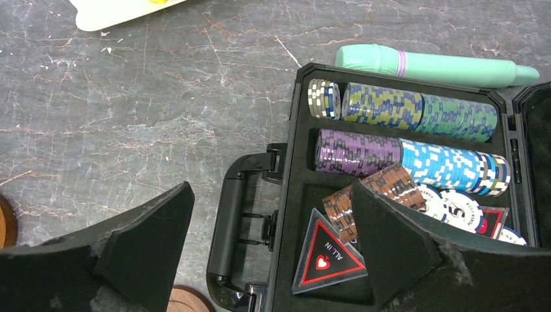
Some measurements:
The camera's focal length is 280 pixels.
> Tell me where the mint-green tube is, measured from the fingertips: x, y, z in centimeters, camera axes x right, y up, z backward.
[23.3, 11.0, -16.1]
